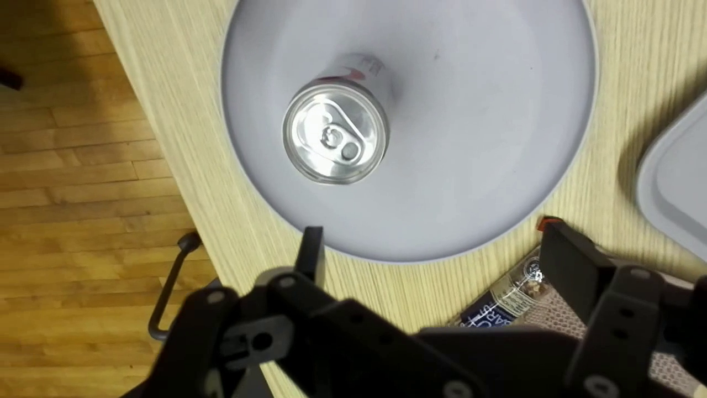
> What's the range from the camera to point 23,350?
approximately 1584 mm
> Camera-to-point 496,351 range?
approximately 87 mm
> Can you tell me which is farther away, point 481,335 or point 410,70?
point 410,70
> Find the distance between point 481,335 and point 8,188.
approximately 1598 mm
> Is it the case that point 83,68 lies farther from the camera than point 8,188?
no
